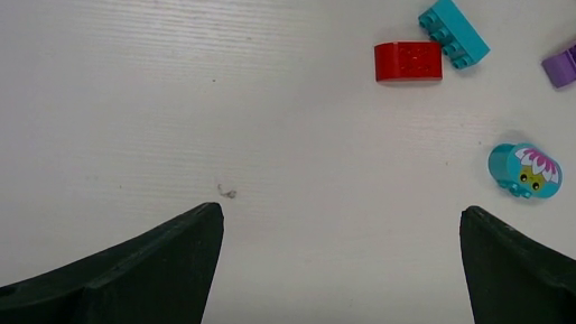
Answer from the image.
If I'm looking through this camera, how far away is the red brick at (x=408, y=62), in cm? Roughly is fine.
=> Somewhere near 38cm.
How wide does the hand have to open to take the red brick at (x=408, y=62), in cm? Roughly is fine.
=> roughly 3cm
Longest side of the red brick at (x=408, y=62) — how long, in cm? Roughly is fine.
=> I make the red brick at (x=408, y=62) about 6cm.
